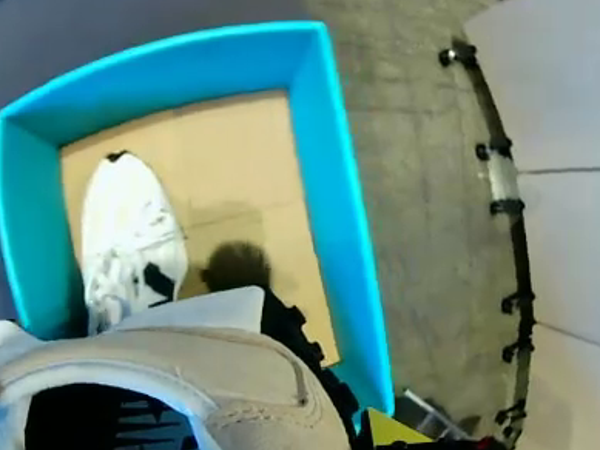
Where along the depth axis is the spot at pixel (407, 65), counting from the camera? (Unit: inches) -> 51.1 in.
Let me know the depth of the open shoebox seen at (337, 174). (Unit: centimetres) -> Estimated at 27.3 cm.
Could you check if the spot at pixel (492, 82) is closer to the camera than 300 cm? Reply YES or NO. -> YES.
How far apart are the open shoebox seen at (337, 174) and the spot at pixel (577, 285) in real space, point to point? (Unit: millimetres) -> 1494 mm or so.
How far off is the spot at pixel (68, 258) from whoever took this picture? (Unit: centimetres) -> I'd say 29.6 cm.
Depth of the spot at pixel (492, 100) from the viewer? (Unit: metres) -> Close to 1.420 m.
